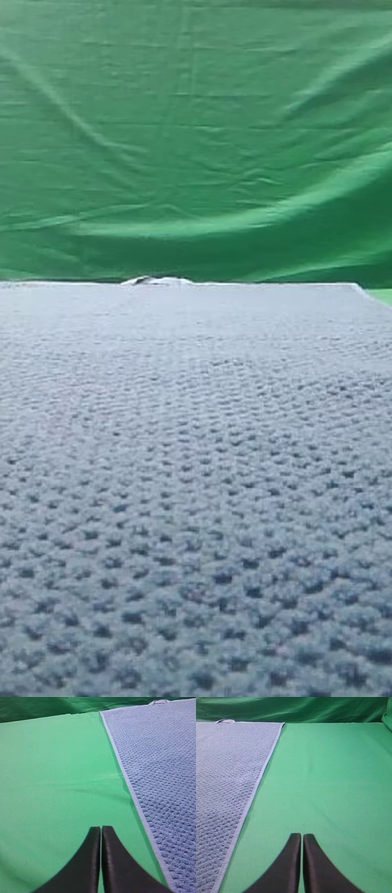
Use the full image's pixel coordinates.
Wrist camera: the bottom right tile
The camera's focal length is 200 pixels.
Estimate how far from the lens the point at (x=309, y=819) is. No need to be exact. ~33 cm
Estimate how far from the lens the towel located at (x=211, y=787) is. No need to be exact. ~41 cm
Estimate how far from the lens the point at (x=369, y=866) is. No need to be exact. ~26 cm
